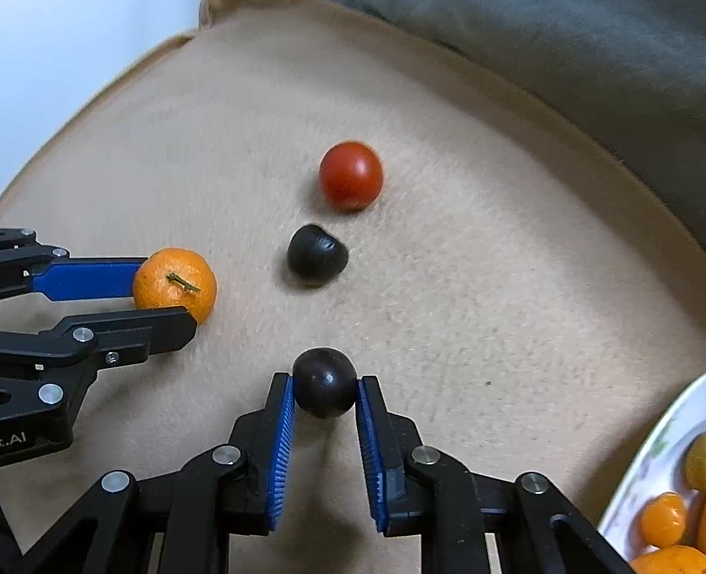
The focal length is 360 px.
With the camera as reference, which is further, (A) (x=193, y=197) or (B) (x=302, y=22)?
(B) (x=302, y=22)

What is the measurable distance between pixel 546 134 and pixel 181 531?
0.789ft

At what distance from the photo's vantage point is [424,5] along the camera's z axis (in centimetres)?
17.0

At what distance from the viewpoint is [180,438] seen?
0.487 ft

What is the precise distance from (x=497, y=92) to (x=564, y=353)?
0.519 ft

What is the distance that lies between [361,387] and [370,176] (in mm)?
100

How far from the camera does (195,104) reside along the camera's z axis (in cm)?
23.1

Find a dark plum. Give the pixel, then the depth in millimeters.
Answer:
(324, 382), 116 millimeters

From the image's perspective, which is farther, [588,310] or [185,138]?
[185,138]

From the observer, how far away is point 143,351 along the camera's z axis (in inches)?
4.45

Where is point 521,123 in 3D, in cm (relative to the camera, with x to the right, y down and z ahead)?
(10.4, -9.9, 18.7)

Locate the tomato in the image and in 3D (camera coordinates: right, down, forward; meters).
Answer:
(351, 176), at (0.000, -0.052, 0.165)

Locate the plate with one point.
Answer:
(672, 441)

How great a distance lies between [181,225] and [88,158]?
143 mm

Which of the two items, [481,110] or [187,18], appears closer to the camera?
[481,110]

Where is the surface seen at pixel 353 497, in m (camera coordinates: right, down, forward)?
(0.002, 0.088, 0.134)

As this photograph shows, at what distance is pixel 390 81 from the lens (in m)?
0.21

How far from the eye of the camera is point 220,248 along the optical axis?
7.22 inches

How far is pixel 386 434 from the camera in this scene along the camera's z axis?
0.09 metres

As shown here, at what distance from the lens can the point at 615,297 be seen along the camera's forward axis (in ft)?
0.49
